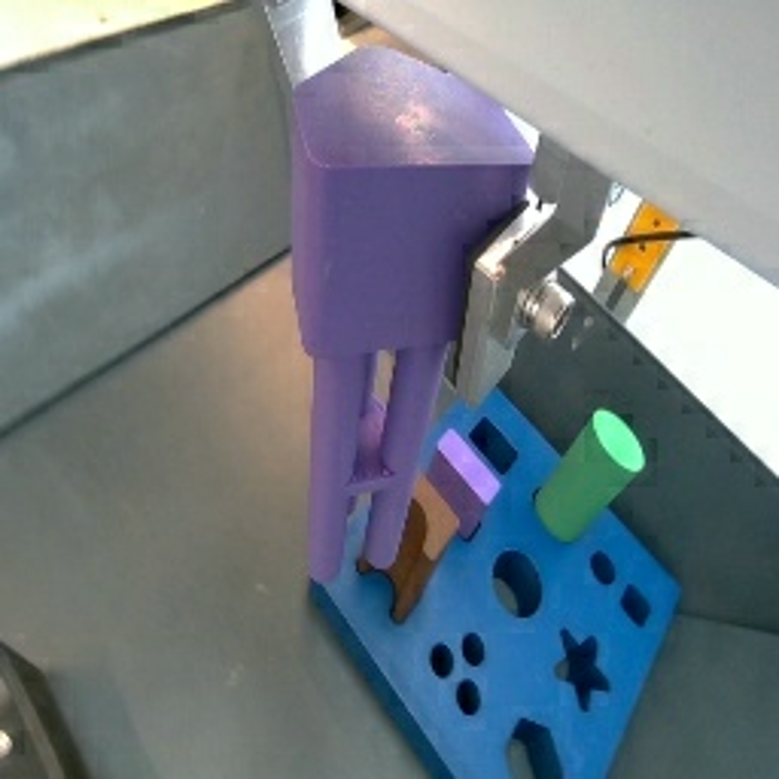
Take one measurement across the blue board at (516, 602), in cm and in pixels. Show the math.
Real size ≈ 23.9 cm
Opposite edges: (393, 717), (612, 515)
Size in pixels = √((612 − 393)² + (717 − 515)²) = 298 px
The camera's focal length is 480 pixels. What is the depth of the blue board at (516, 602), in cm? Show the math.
Depth = focal length × real size / size in pixels = 480 × 23.9 / 298 = 38.5 cm
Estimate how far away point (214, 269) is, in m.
0.530
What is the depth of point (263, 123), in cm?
56.0
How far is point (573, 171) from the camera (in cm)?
9.7
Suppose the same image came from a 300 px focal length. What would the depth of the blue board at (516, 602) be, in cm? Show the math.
Depth = focal length × real size / size in pixels = 300 × 23.9 / 298 = 24.1 cm
